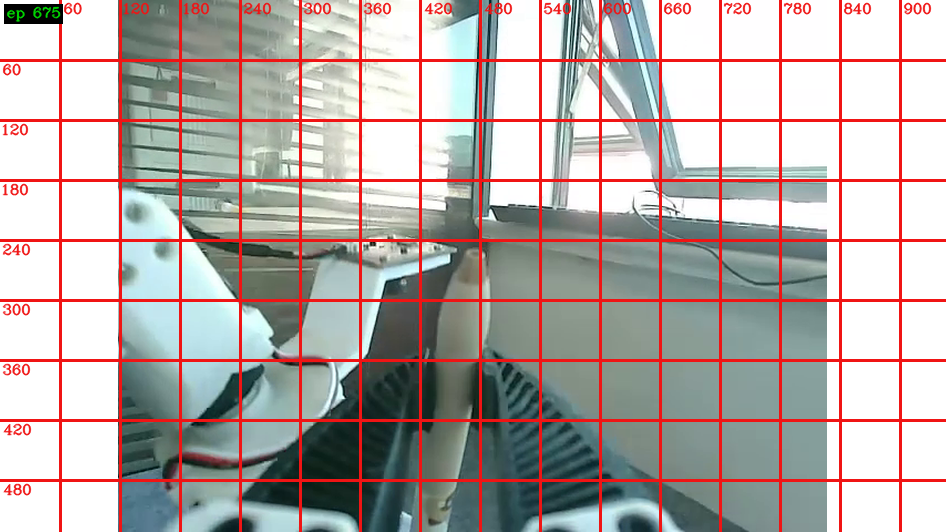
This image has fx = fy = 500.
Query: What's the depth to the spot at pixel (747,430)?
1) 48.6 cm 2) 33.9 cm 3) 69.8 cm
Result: 1
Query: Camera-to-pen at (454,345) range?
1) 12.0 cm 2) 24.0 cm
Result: 1
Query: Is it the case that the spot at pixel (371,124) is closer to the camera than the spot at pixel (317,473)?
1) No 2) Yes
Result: 1
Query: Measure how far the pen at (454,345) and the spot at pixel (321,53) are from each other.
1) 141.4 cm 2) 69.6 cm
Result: 2
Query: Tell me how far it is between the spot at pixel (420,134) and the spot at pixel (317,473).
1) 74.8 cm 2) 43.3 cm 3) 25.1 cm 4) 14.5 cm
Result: 1
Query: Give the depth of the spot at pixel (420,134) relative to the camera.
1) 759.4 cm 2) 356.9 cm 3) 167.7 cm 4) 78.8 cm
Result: 4
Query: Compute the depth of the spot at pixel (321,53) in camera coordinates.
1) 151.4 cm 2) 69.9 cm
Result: 2
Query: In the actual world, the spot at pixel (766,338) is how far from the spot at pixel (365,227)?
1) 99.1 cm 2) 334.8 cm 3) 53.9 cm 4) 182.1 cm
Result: 3
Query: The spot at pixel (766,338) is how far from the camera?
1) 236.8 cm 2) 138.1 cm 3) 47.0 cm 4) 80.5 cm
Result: 3
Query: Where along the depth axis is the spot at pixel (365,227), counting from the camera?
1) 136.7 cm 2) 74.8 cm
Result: 2
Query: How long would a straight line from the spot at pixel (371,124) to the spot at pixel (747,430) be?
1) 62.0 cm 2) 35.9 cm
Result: 1
